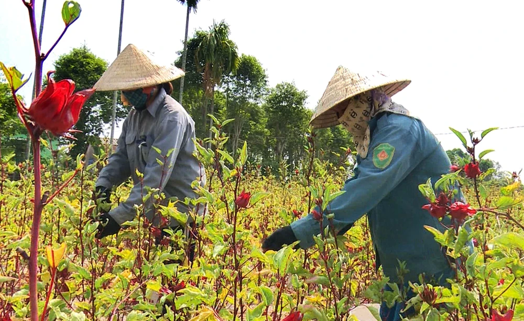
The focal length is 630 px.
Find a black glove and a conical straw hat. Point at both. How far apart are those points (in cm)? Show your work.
Black glove: at (280, 239), depth ≈ 243.9 cm
Conical straw hat: at (349, 90), depth ≈ 276.5 cm
Offset in the image plane ≈ 69.1 cm
Depth offset = 276.5 - 243.9 = 32.6 cm
Straight-line distance = √(offset in the image plane² + depth offset²) = √(69.1² + 32.6²) = 76.4 cm
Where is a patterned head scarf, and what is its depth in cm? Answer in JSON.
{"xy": [366, 113], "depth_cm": 286.5}
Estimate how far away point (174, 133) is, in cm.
349.6
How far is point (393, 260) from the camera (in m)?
2.91
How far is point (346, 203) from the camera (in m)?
2.45
